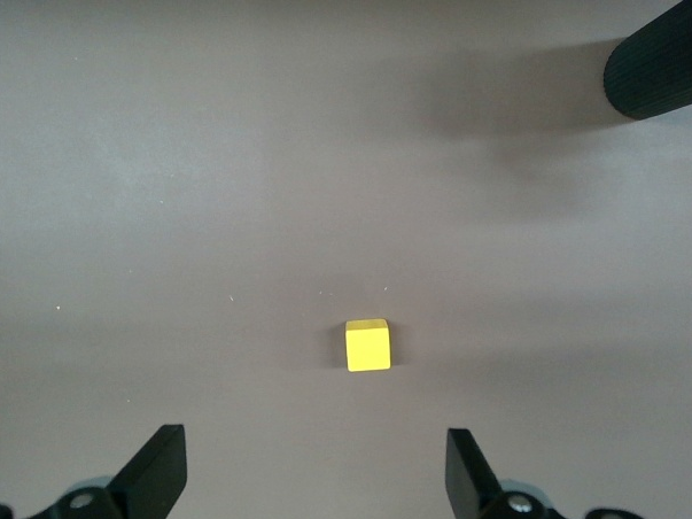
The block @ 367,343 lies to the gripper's right.
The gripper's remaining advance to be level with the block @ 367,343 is 337 millimetres.
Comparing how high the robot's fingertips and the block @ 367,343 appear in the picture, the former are lower.
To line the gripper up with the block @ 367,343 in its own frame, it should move 35 millimetres to the right and 55 millimetres down.
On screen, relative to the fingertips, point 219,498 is lower.
